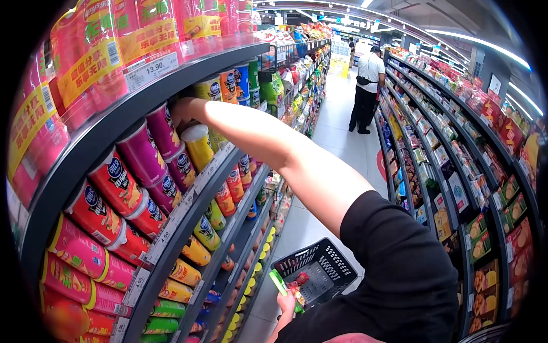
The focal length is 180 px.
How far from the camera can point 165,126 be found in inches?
11.57

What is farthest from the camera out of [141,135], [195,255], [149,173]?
[195,255]

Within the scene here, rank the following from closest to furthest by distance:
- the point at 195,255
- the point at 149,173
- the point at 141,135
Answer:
the point at 141,135 → the point at 149,173 → the point at 195,255

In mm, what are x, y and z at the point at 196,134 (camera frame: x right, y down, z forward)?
(-186, -90, 395)

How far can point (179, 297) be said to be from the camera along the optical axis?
356 mm

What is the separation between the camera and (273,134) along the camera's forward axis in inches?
10.39

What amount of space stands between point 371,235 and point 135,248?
0.38 meters

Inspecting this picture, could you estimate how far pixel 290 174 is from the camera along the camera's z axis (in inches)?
10.20

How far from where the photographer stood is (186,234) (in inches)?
13.91

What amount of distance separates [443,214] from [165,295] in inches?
67.37

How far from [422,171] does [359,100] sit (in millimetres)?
1652

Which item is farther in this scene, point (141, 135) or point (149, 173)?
point (149, 173)

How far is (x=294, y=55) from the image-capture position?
87.3 cm

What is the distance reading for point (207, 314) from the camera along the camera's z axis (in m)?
0.56

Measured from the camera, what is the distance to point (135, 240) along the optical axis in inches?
9.13

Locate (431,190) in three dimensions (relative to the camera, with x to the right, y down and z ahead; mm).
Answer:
(1506, 167, 1195)

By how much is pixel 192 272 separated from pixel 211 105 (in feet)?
1.52

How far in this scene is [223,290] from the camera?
0.67 meters

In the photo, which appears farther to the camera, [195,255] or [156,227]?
[195,255]

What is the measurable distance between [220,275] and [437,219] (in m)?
1.60

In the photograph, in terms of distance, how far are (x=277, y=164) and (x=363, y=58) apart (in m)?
2.88

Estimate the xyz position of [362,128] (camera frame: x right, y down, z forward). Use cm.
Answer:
(162.1, -80.3, 290.8)
